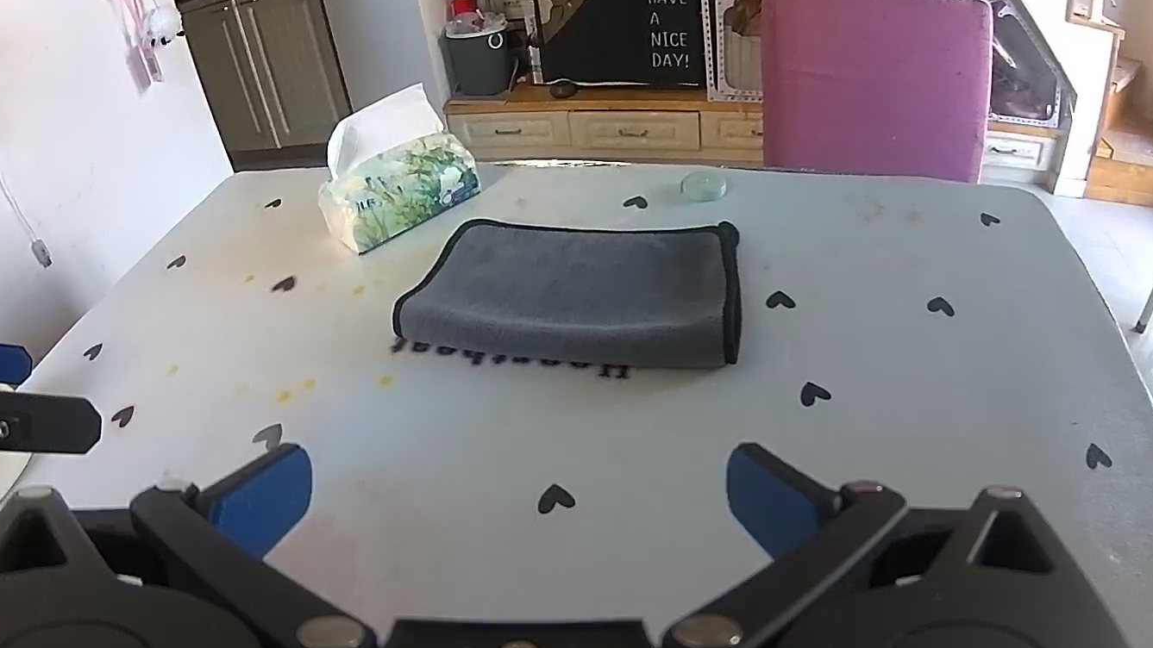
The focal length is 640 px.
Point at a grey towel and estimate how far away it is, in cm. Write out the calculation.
Position in the image: (656, 296)
Edge pixels: (409, 292), (739, 295)
Apparent size = √((739 - 409)² + (295 - 292)²) = 330 px
Real size ≈ 29.4 cm
Depth = focal length × real size / apparent size = 640 × 29.4 / 330 = 57.0 cm
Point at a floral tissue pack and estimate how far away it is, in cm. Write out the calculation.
Position in the image: (397, 168)
Edge pixels: (358, 112), (417, 225)
Apparent size = √((417 - 358)² + (225 - 112)²) = 127 px
Real size ≈ 14.8 cm
Depth = focal length × real size / apparent size = 640 × 14.8 / 127 = 74.6 cm
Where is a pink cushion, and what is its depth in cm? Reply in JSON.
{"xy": [877, 75], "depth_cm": 161.0}
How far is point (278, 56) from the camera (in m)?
2.498
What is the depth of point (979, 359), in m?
0.435
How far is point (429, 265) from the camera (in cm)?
66.4
